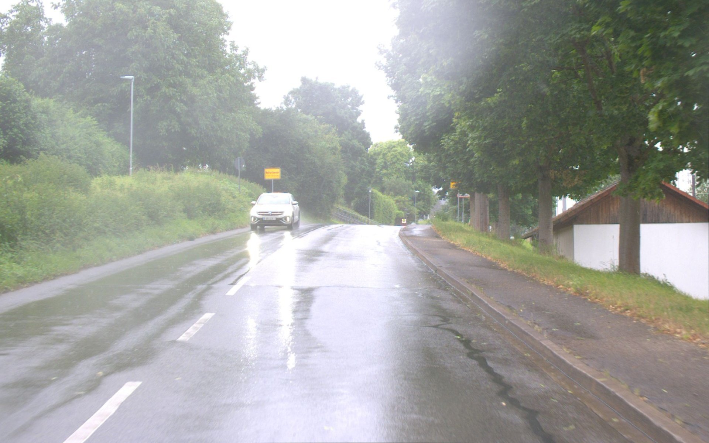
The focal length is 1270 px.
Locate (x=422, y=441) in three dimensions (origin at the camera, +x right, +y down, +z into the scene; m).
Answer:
(0.45, 1.42, 8.04)

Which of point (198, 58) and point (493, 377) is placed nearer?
point (493, 377)

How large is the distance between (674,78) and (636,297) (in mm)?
3039

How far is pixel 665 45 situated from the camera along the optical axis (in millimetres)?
13911

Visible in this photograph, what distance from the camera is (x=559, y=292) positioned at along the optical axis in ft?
61.5

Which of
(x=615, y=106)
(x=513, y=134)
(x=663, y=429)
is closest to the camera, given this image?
(x=663, y=429)

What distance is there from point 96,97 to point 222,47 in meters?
8.58

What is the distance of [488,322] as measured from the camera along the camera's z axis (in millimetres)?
15789

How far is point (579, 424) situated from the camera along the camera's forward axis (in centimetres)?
872

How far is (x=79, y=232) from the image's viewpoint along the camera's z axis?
94.3ft

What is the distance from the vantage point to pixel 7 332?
2292 centimetres

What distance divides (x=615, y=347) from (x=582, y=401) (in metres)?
2.82

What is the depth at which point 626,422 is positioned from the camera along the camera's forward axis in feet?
29.0

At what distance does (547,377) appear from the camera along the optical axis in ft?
36.2

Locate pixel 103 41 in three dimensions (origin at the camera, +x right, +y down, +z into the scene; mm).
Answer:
(-13945, -9807, 70993)

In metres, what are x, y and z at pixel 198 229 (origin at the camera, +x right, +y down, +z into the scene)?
(-5.02, 0.41, 41.42)

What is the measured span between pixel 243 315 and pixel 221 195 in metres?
36.1

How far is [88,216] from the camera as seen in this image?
2907 centimetres

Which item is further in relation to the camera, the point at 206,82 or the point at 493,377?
the point at 206,82

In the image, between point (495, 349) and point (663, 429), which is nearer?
point (663, 429)

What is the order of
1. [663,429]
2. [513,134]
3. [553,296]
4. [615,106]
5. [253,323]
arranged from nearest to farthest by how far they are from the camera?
[663,429] → [253,323] → [553,296] → [615,106] → [513,134]

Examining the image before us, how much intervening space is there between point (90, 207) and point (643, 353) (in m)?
20.3

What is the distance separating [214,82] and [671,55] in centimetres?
5845
